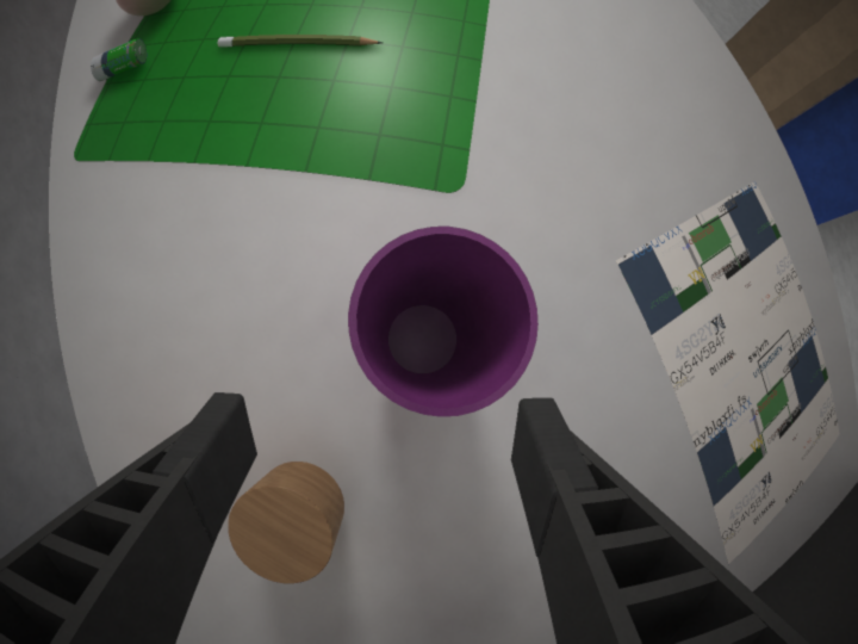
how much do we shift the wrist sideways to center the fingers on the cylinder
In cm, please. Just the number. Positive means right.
-5.9

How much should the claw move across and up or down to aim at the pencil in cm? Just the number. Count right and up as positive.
(-9.2, 17.1)

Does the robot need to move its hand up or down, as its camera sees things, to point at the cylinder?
down

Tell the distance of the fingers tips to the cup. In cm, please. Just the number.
16.9

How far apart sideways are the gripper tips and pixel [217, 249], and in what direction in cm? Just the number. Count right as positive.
-13.0

